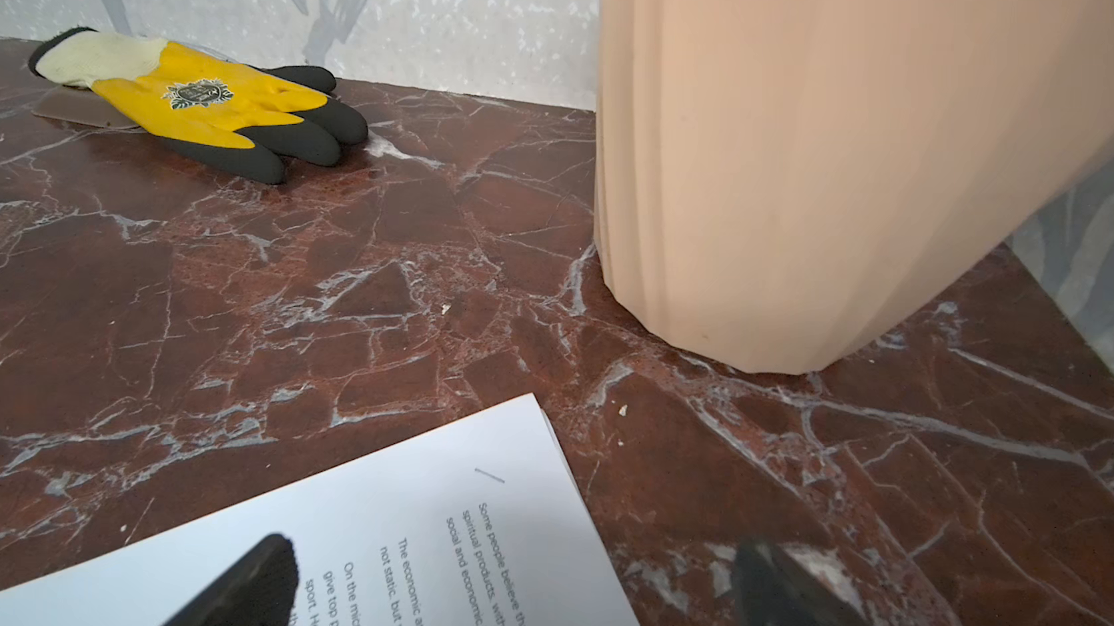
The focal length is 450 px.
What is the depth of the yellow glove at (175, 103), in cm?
33.9
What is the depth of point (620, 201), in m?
0.20
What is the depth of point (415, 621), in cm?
15.0
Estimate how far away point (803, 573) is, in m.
0.08
